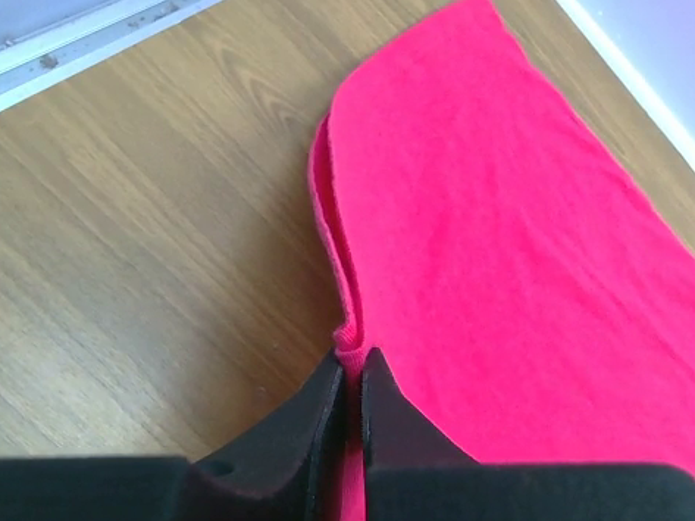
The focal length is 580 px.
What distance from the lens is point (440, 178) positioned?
14.44 inches

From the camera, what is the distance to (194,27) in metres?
0.327

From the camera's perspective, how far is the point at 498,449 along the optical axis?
314 millimetres

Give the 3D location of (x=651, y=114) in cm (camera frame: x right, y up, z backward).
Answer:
(28.2, 13.6, -52.2)

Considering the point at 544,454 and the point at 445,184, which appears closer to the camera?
the point at 544,454

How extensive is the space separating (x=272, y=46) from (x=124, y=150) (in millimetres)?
115

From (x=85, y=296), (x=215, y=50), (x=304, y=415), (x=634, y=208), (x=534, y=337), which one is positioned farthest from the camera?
(x=634, y=208)

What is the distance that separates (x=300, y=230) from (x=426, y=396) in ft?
0.367

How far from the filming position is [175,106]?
0.304m

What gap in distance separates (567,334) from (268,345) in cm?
20.5

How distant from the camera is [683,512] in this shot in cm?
3.0

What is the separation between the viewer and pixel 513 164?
40.3 centimetres

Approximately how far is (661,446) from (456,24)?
0.334m

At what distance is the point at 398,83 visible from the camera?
1.237 ft

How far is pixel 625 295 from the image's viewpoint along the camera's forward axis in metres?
0.408

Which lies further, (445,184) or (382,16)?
(382,16)

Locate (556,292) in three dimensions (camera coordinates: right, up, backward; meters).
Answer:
(0.140, -0.021, -0.378)

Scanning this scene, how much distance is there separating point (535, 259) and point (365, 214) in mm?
131

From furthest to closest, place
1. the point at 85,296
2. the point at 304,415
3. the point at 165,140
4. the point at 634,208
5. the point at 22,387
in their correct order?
the point at 634,208 > the point at 165,140 > the point at 85,296 > the point at 22,387 > the point at 304,415

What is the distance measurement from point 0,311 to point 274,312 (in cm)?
11.5

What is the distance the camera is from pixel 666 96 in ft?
1.766

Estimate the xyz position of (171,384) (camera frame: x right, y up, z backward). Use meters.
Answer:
(-0.077, -0.055, -0.255)

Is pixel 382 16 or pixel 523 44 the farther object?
pixel 523 44
